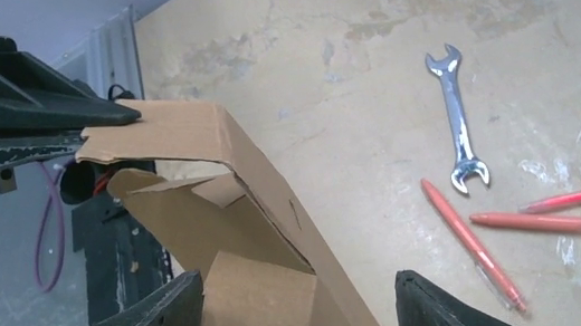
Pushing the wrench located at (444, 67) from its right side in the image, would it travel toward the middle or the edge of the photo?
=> the middle
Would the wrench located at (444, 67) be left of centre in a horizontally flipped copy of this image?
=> yes
